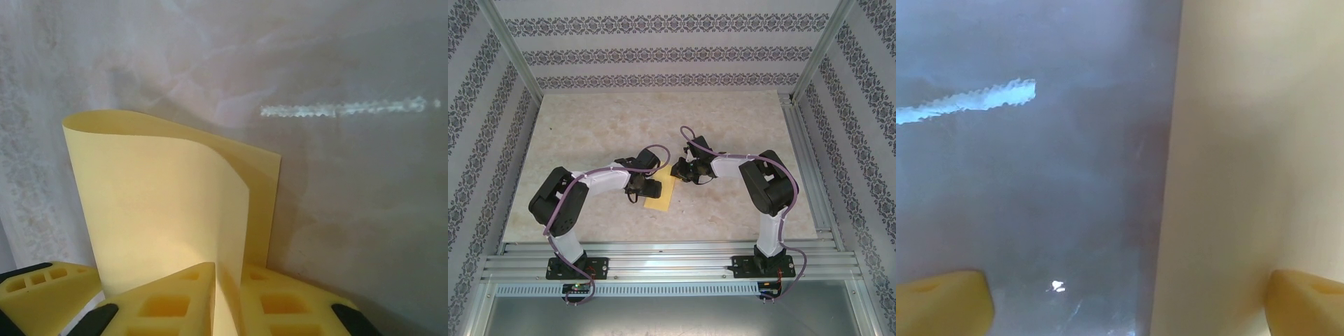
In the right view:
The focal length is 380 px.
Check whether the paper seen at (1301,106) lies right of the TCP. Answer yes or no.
Yes.
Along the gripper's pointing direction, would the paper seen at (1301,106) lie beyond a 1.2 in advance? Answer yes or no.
No.
